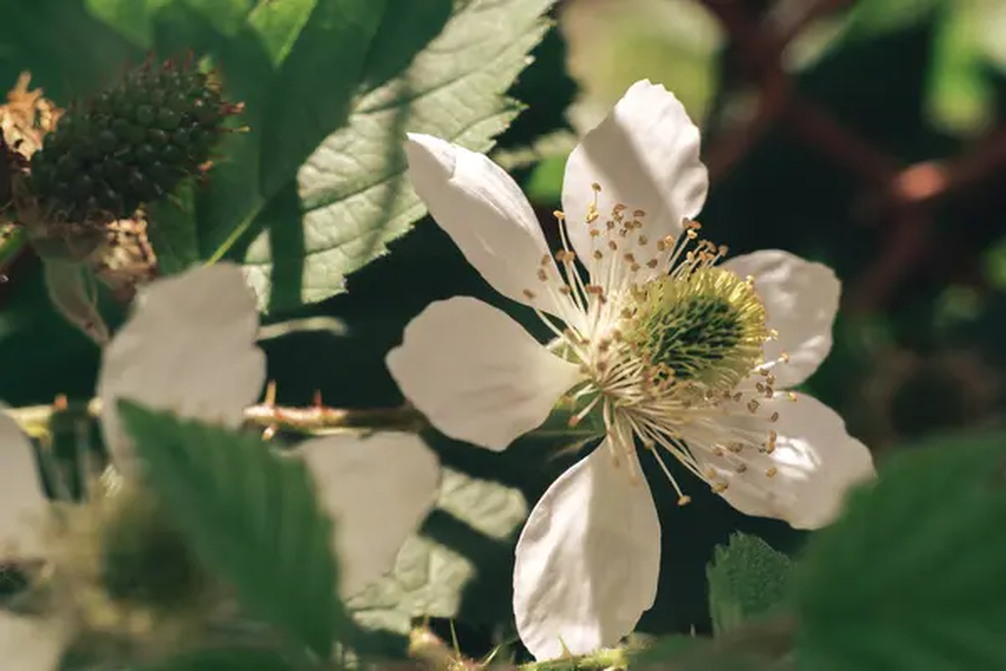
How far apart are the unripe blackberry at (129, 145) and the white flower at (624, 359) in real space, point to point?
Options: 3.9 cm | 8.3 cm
3.9 cm
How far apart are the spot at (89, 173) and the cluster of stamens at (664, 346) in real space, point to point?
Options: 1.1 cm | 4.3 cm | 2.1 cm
4.3 cm
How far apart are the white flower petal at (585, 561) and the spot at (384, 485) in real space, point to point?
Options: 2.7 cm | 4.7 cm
2.7 cm
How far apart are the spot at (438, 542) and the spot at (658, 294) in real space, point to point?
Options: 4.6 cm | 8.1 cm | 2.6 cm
2.6 cm
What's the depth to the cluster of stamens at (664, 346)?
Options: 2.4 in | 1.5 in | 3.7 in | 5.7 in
5.7 in
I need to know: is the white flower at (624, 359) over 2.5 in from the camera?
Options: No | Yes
Yes
